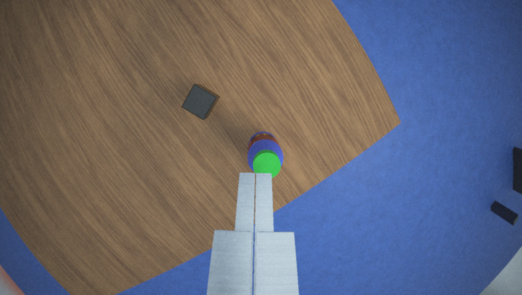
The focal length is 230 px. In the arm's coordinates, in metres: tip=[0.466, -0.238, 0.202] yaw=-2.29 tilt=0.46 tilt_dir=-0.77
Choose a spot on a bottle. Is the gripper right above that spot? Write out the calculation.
Bottle: pixel (265, 153)
Where the gripper would land: (253, 130)
Offset right in the picture ≈ 0.011 m
Offset up in the picture ≈ -0.008 m
Picture right, in the arm's axes = (cos(yaw), sin(yaw)) = (cos(-2.29), sin(-2.29)) = (-0.659, -0.752)
Picture up, in the arm's axes = (-sin(yaw), cos(yaw)) = (0.752, -0.659)
Move = offset right × picture right + offset up × picture up = 0.011 × (-0.659, -0.752) + (-0.008) × (0.752, -0.659) = (-0.013, -0.003) m
Goal = tip + move = (0.466, -0.238) + (-0.013, -0.003) = (0.453, -0.241) m
Distance to move = √((-0.013)² + (-0.003)²) = 0.013 m
Lined up (within 0.02 m)? 0.013 < 0.02, so yes
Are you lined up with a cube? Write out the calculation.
Cube: pixel (200, 101)
Where the gripper would land: (253, 130)
Offset right in the picture ≈ -0.069 m
Offset up in the picture ≈ 0.043 m
Picture right, in the arm's axes = (cos(yaw), sin(yaw)) = (cos(-2.29), sin(-2.29)) = (-0.659, -0.752)
Picture up, in the arm's axes = (-sin(yaw), cos(yaw)) = (0.752, -0.659)
Move = offset right × picture right + offset up × picture up = -0.069 × (-0.659, -0.752) + 0.043 × (0.752, -0.659) = (0.078, 0.024) m
Goal = tip + move = (0.466, -0.238) + (0.078, 0.024) = (0.544, -0.214) m
Distance to move = √(0.078² + 0.024²) = 0.082 m
Lined up (within 0.02 m)? 0.082 ≥ 0.02, so no
